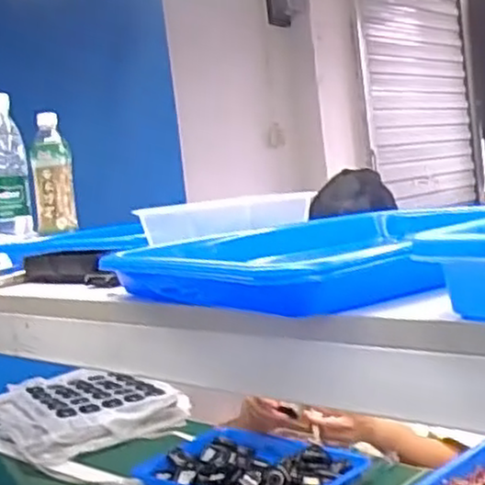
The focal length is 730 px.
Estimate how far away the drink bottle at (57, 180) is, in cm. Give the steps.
Endpoints: (46, 111), (57, 233)
True span ≈ 19.3 cm
Span in the image = √((57 − 46)² + (233 − 111)²) = 122 px
Depth = focal length × true span / span in the image = 730 × 19.3 / 122 = 115.5 cm
